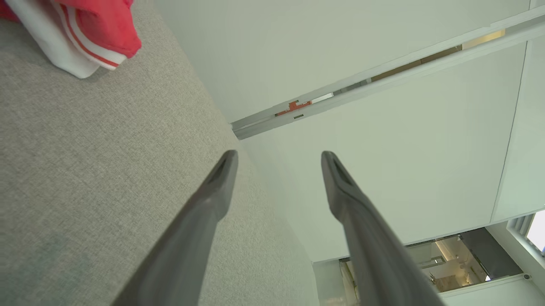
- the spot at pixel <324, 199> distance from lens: 94.4 cm
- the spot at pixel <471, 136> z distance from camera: 78.0 cm
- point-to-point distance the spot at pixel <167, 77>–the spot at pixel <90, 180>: 17.7 cm
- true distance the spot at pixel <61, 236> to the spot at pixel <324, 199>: 91.6 cm
